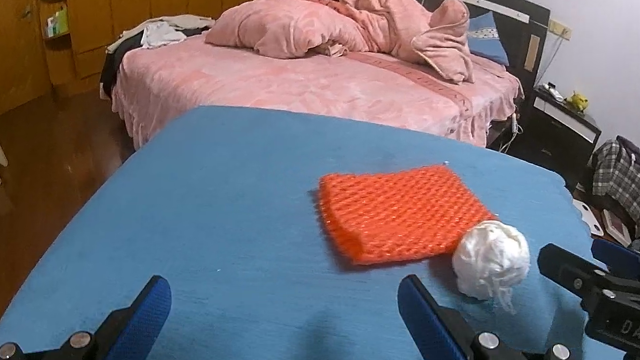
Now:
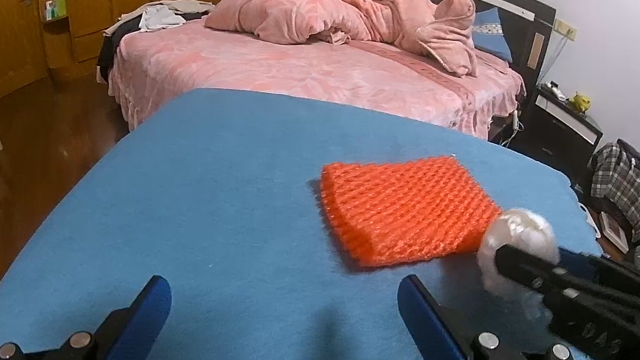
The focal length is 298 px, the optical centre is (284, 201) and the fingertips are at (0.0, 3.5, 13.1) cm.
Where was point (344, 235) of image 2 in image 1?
[338, 238]
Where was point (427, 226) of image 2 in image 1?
[416, 229]
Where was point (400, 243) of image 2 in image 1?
[389, 243]
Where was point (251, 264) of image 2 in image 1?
[249, 268]
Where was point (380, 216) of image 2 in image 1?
[372, 220]
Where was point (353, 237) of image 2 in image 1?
[346, 239]
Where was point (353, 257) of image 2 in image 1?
[347, 257]
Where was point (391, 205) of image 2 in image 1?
[383, 211]
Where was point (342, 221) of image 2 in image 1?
[336, 226]
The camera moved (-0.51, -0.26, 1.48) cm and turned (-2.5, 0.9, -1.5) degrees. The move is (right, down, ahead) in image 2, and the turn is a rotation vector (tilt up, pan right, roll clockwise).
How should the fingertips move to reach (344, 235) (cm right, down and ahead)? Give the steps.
Same point in image 1: (338, 238)
Lens distortion: small
Corrected for the turn = (338, 238) rotated by (2.5, -0.9, 1.5) degrees = (332, 226)
Parallax in x = 332 - 344 = -12 px
Pixels from centre = 332 - 284 = 48 px
Depth = (focal length * move right - pixels from centre * move ahead) / parallax = (298 * (-0.51) - 48 * 1.48) / (-12) = (-151.98 - 71.04) / (-12) = -223.02 / (-12) = 18.6 cm
Right of the camera = (x - centre x) * depth / focal length = (344 - 284) * 18.6 / 298 = 3.7 cm
Down from the camera = (y - centre y) * depth / focal length = (235 - 201) * 18.6 / 298 = 2.1 cm
From the fingertips = (right, down, depth) - fingertips = (3.7, 2.1, 18.6) - (0.0, 3.5, 13.1) = (3.7, -1.4, 5.5) cm
Would the fingertips close on that exact spot? no
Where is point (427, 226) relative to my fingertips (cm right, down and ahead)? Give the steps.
Same point in image 1: (416, 229)
Lens distortion: small
Corrected for the turn = (416, 229) rotated by (2.5, -0.9, 1.5) degrees = (409, 219)
Parallax in x = 409 - 427 = -18 px
Pixels from centre = 409 - 284 = 125 px
Depth = (focal length * move right - pixels from centre * move ahead) / parallax = (298 * (-0.51) - 125 * 1.48) / (-18) = (-151.98 - 185) / (-18) = -336.98 / (-18) = 18.7 cm
Right of the camera ≈ 9.7 cm
Down from the camera ≈ 1.7 cm
From the fingertips = (right, down, depth) - fingertips = (9.7, 1.7, 18.7) - (0.0, 3.5, 13.1) = (9.7, -1.8, 5.6) cm
Would the fingertips close on that exact spot? no
